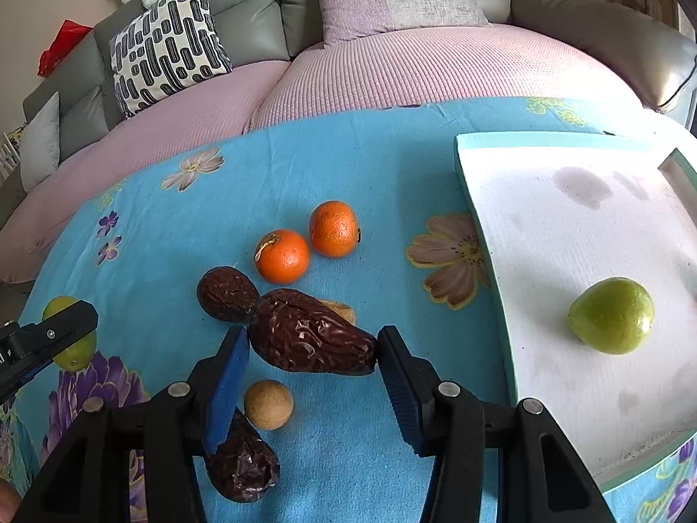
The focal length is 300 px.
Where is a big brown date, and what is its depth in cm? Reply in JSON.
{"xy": [312, 340], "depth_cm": 10.8}
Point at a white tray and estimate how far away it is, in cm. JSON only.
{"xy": [555, 262], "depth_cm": 13.6}
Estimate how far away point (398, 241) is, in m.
0.188
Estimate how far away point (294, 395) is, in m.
0.143
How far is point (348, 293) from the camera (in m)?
0.175
